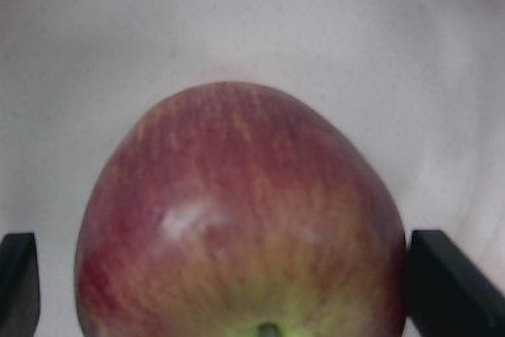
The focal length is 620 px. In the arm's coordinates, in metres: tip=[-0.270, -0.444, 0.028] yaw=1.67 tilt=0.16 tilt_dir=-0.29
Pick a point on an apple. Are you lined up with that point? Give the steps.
Apple: pixel (240, 254)
Where the gripper would land: (220, 249)
Gap right in the image ≈ 0.004 m
Gap up in the image ≈ 0.027 m
Image right, in the arm's axes = (cos(yaw), sin(yaw)) = (cos(1.67), sin(1.67)) = (-0.099, 0.995)
Image up, in the arm's axes = (-sin(yaw), cos(yaw)) = (-0.995, -0.099)
Move = gap right × image right + gap up × image up = 0.004 × (-0.099, 0.995) + 0.027 × (-0.995, -0.099) = (-0.027, 0.001) m
Target = tip + move = (-0.270, -0.444) + (-0.027, 0.001) = (-0.297, -0.443) m
Length of the move = √((-0.027)² + 0.001²) = 0.027 m
Lined up (within 0.02 m)? 0.027 ≥ 0.02, so no
